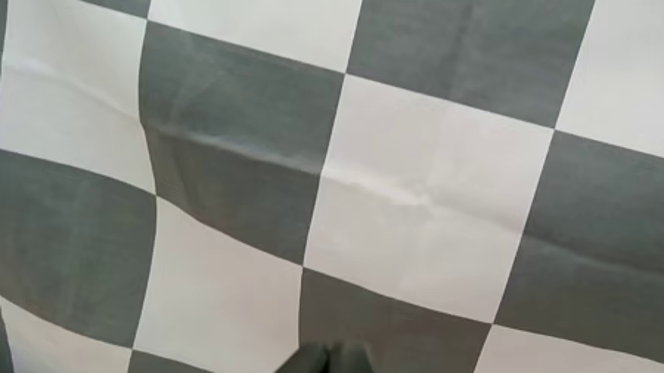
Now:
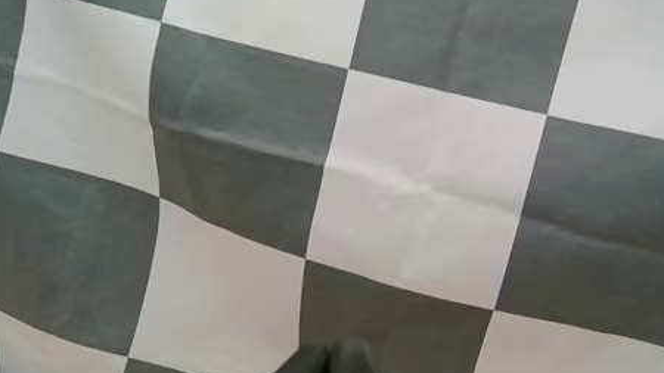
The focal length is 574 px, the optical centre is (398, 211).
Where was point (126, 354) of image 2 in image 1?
[130, 346]
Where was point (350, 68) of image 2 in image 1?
[347, 73]
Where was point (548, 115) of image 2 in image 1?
[555, 130]
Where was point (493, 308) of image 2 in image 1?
[492, 322]
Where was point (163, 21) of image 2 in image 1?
[149, 19]
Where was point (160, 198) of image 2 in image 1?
[156, 196]
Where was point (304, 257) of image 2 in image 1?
[302, 264]
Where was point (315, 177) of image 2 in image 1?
[311, 186]
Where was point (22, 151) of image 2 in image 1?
[16, 146]
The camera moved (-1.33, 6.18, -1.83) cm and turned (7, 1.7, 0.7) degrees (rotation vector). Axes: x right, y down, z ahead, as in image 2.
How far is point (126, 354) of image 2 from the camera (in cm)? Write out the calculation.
Same point in image 1: (130, 346)
Lens distortion: small
Without the rotation = (130, 346) rotated by (-7, -1.7, -0.7) degrees = (100, 429)
Shift in y = 429 - 354 = 75 px
Pixels from centre = 429 - 211 = 218 px
Depth = (focal length * move down - pixels from centre * move ahead) / shift = (574 * 6.18 - 218 * (-1.83)) / 75 = (3547.32 - (-398.94)) / 75 = 3946.26 / 75 = 52.6 cm
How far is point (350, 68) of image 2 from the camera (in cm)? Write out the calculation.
Same point in image 1: (347, 73)
Lens distortion: small
Without the rotation = (347, 73) rotated by (-7, -1.7, -0.7) degrees = (330, 146)
Shift in y = 146 - 68 = 78 px
Pixels from centre = 146 - 211 = -65 px
Depth = (focal length * move down - pixels from centre * move ahead) / shift = (574 * 6.18 - (-65) * (-1.83)) / 78 = (3547.32 - 118.95) / 78 = 3428.37 / 78 = 44.0 cm
